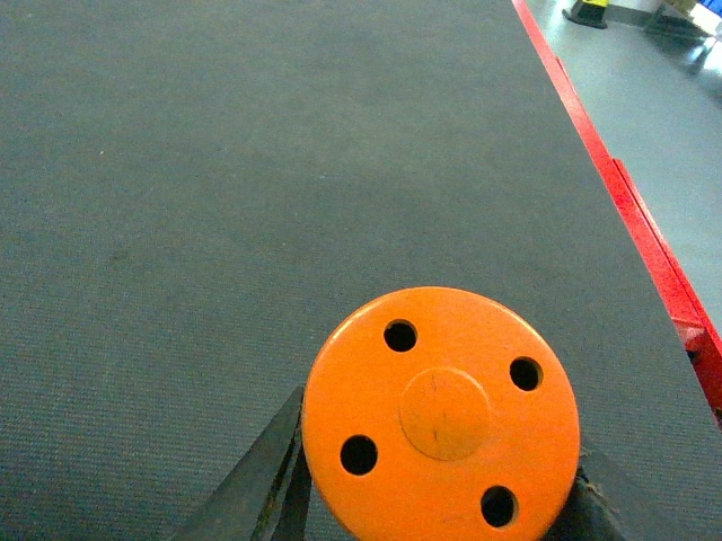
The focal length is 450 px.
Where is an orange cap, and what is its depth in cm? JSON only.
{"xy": [440, 414], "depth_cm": 7.0}
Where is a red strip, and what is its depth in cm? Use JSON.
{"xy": [632, 215], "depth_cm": 42.0}
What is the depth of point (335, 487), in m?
0.070
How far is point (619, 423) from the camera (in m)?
0.263
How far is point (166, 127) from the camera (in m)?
0.383
